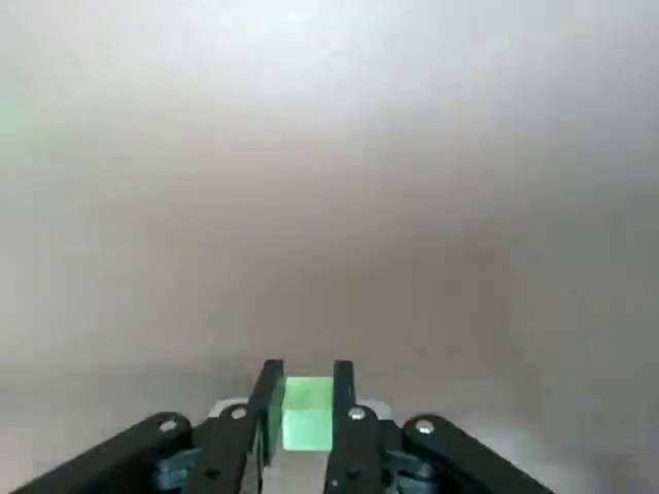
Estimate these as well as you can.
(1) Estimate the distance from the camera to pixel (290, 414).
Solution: about 13.8 cm
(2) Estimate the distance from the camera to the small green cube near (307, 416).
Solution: about 13.8 cm
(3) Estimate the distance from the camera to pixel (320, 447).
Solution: about 14.1 cm
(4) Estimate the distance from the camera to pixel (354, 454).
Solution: about 8.6 cm
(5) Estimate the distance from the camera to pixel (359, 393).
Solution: about 29.4 cm
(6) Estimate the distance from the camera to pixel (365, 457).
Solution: about 8.5 cm
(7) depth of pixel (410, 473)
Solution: about 9.9 cm
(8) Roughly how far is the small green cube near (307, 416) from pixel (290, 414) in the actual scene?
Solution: about 0.6 cm
